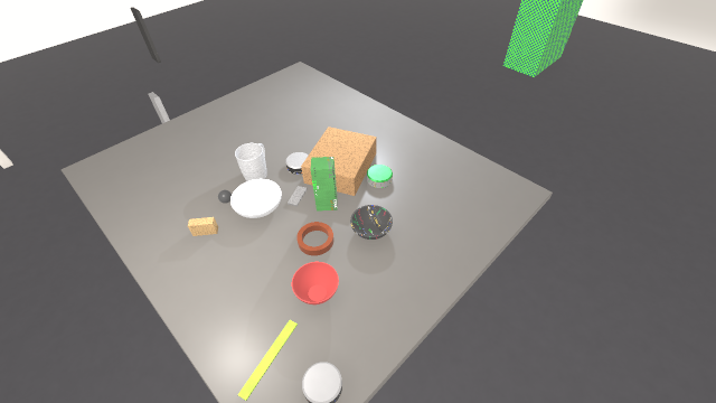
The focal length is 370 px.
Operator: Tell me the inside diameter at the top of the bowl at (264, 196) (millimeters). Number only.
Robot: 149
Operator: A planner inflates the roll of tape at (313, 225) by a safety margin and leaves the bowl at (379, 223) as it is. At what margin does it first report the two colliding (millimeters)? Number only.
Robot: 56
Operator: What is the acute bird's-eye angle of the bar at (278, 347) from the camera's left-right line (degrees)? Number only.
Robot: 62
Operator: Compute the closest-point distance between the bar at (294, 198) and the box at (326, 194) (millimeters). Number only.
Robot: 48
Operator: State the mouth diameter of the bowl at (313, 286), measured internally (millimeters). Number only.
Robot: 112
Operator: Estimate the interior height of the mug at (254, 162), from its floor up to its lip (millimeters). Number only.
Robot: 101
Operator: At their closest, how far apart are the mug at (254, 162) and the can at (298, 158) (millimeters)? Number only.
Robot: 65
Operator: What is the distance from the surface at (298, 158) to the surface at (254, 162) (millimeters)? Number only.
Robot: 158
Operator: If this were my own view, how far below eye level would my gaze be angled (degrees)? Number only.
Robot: 47
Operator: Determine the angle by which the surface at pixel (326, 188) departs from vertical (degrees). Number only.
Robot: 0
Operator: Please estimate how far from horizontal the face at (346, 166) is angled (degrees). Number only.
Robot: 0
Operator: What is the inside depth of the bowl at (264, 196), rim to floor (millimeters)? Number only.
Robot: 37
